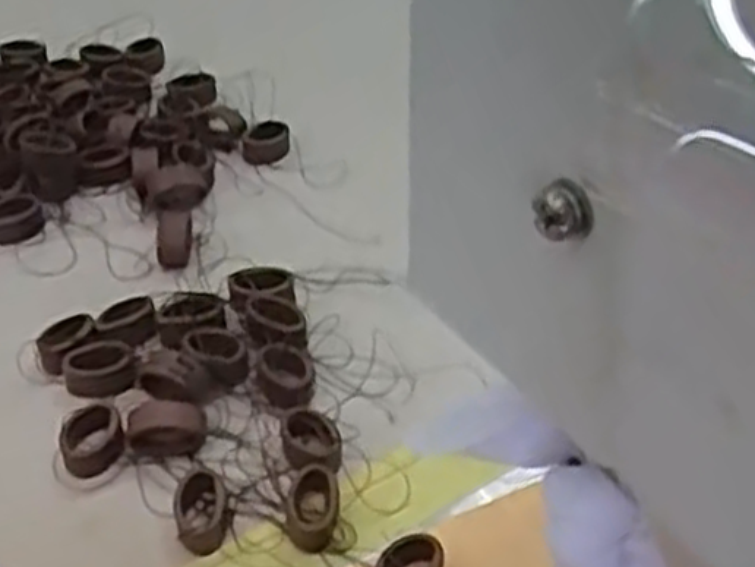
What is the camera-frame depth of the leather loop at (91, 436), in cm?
30.9
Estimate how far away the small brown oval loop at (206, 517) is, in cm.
28.9
